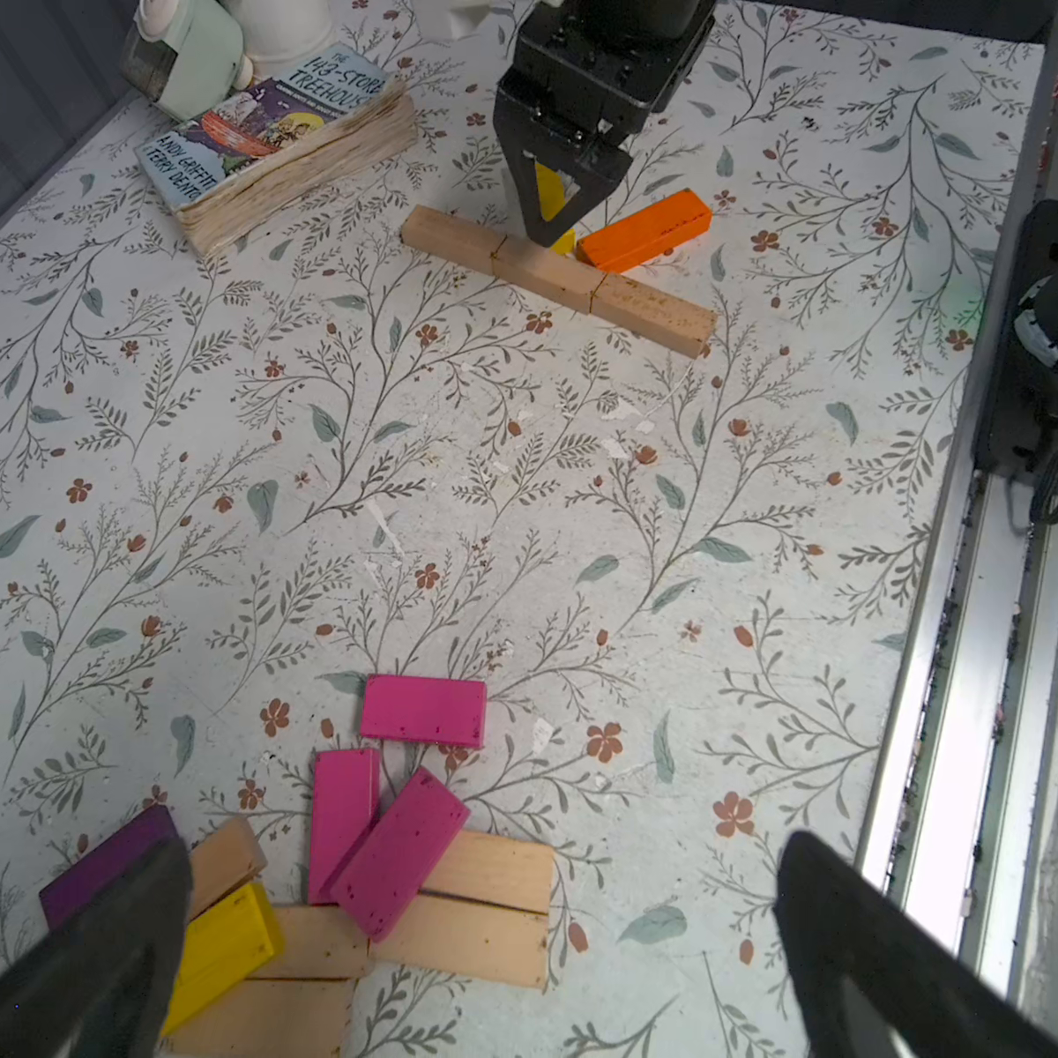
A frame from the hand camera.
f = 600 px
How far does the spare block at [426, 711] lie from the point of view of this shot? Tell me briefly.
Approximately 287 mm.
Guess the length of the spare block at [426, 711]. Tell me briefly.
I'd guess 61 mm.
